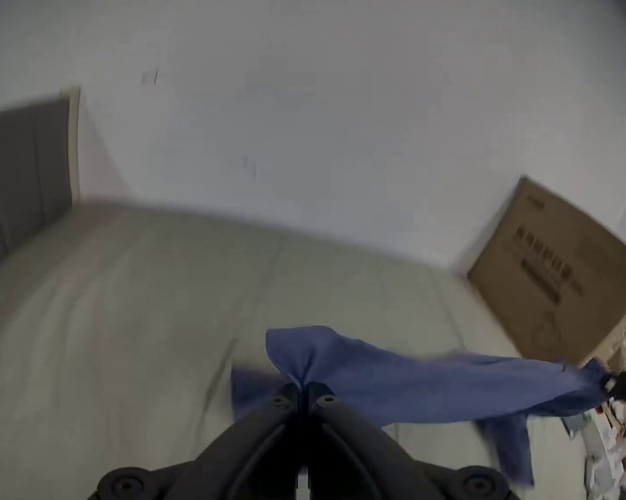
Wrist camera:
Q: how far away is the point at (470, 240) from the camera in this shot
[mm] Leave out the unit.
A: 865
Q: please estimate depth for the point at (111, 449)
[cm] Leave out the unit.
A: 13.1
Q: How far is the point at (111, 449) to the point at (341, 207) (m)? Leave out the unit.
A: 0.764
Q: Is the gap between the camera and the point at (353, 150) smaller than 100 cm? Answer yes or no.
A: Yes.
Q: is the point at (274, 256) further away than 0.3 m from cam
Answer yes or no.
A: Yes.
